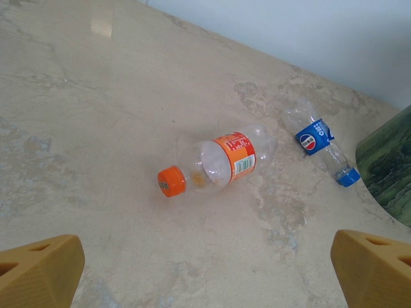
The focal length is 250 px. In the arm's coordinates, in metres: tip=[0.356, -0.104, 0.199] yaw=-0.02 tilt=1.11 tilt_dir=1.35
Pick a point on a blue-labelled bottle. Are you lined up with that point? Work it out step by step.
Blue-labelled bottle: at (317, 144)
Where the gripper would land if it went straight down: (132, 292)
Gap right in the image ≈ 0.241 m
Gap up in the image ≈ 0.209 m
Image right, in the arm's axes = (cos(yaw), sin(yaw)) = (cos(-0.02), sin(-0.02)) = (1.000, -0.020)
Image up, in the arm's axes = (-sin(yaw), cos(yaw)) = (0.020, 1.000)
Move = gap right × image right + gap up × image up = 0.241 × (1.000, -0.020) + 0.209 × (0.020, 1.000) = (0.245, 0.204) m
New position = tip + move = (0.356, -0.104) + (0.245, 0.204) = (0.601, 0.100) m
Length of the move = √(0.245² + 0.204²) = 0.319 m
Lined up (within 0.02 m)? 0.319 ≥ 0.02, so no
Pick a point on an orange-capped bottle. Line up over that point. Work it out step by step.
Orange-capped bottle: at (218, 161)
Where the gripper would land if it went straight down: (132, 292)
Gap right in the image ≈ 0.064 m
Gap up in the image ≈ 0.126 m
Image right, in the arm's axes = (cos(yaw), sin(yaw)) = (cos(-0.02), sin(-0.02)) = (1.000, -0.020)
Image up, in the arm's axes = (-sin(yaw), cos(yaw)) = (0.020, 1.000)
Move = gap right × image right + gap up × image up = 0.064 × (1.000, -0.020) + 0.126 × (0.020, 1.000) = (0.067, 0.125) m
New position = tip + move = (0.356, -0.104) + (0.067, 0.125) = (0.423, 0.021) m
Length of the move = √(0.067² + 0.125²) = 0.142 m
Already lined up (within 0.02 m)? 0.142 ≥ 0.02, so no
